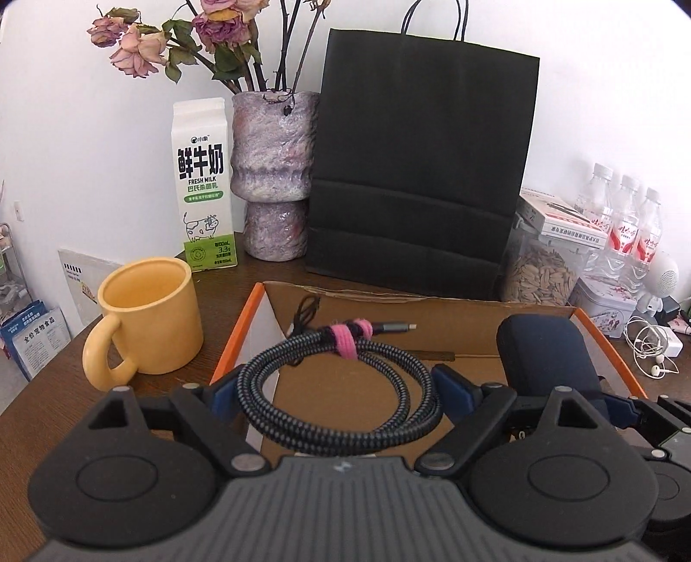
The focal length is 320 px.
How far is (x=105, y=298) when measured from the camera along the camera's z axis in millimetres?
235

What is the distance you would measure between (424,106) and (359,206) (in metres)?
0.147

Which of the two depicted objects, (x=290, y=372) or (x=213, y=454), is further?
(x=290, y=372)

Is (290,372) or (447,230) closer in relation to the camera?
(290,372)

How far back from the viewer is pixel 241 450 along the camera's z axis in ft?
0.207

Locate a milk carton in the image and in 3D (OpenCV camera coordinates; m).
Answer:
(202, 185), at (-0.178, -0.130, 0.366)

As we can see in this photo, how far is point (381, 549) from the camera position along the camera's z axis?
1.45 inches

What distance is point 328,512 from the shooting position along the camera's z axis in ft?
0.149

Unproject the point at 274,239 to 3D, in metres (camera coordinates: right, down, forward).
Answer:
(-0.097, -0.069, 0.444)

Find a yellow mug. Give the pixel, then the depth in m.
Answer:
[151, 320], 0.229 m

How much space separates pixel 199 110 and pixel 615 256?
0.638 m

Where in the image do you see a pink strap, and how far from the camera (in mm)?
[350, 337], 156 mm

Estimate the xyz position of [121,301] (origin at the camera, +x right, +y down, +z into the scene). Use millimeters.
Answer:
(-218, 13, 262)

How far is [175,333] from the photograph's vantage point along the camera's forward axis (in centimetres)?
25.2

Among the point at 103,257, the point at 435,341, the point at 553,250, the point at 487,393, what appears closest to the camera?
the point at 487,393

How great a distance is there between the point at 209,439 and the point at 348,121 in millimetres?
366

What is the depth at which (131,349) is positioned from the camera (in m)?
0.233

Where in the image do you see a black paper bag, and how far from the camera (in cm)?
(419,172), 35.4 cm

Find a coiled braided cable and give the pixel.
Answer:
(302,415)

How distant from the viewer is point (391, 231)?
0.396 metres

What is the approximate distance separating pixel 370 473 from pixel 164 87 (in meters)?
0.687

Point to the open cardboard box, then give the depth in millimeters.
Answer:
[388, 298], 280 millimeters

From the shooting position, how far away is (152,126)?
1.671 ft
